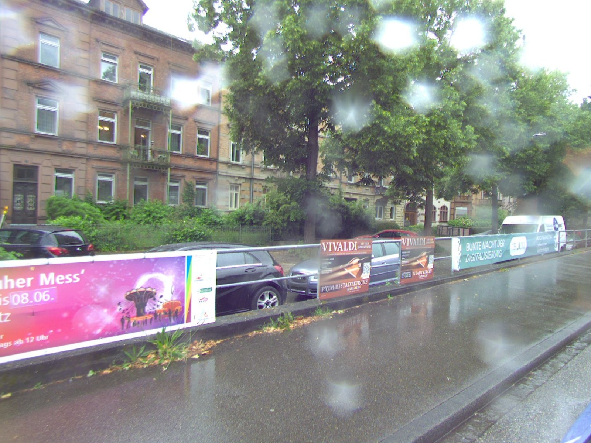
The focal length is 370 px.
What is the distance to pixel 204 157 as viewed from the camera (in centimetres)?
2688

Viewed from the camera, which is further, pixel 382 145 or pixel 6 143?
pixel 6 143

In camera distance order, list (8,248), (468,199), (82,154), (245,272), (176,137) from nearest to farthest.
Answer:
(245,272) < (8,248) < (82,154) < (176,137) < (468,199)

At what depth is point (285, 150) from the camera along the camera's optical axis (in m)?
16.4

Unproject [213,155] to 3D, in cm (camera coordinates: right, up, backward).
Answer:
(-606, 470, -2748)

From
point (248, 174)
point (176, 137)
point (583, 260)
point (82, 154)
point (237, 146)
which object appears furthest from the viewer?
point (248, 174)

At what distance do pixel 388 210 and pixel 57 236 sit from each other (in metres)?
35.9

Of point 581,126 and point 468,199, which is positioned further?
point 468,199

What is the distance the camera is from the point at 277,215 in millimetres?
22862

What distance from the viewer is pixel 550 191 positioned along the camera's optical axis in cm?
3321

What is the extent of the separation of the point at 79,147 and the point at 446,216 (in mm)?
44513

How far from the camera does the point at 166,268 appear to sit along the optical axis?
386 centimetres

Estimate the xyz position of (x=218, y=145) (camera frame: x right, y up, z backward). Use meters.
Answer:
(-5.71, 5.45, -27.51)

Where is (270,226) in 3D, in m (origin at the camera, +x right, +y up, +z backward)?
(-1.48, -0.32, -22.54)

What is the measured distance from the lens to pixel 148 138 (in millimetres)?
24758

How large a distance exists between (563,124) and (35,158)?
1581 inches

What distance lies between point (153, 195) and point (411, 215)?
31642 mm

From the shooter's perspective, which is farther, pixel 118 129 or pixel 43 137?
pixel 118 129

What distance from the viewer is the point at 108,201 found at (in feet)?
76.1

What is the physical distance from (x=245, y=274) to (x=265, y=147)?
36.5 ft

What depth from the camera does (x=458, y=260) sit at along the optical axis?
26.1ft

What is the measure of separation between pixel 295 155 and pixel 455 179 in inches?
845

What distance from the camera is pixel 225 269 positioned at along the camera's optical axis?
6414mm
